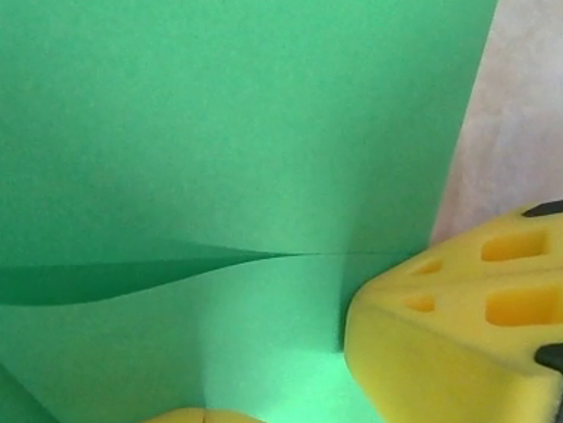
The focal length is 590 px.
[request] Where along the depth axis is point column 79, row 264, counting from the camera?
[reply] around 7.2 cm
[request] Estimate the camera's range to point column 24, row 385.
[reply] around 7.1 cm
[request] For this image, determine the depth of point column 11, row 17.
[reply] around 5.9 cm
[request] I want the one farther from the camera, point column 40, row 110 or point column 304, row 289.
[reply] point column 304, row 289
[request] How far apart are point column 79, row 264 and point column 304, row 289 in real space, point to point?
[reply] around 4.0 cm
